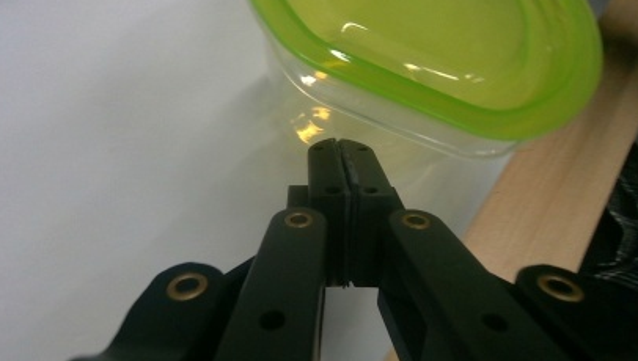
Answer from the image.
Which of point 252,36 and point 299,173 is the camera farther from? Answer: Point 252,36.
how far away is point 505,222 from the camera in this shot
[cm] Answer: Approx. 16.5 cm.
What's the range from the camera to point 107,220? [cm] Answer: Approx. 11.0 cm.
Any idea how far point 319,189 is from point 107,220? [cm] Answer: Approx. 7.3 cm.
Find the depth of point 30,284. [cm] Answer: Approx. 9.8 cm.
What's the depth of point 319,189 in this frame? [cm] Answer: Approx. 8.9 cm.
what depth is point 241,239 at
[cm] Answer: Approx. 11.8 cm.
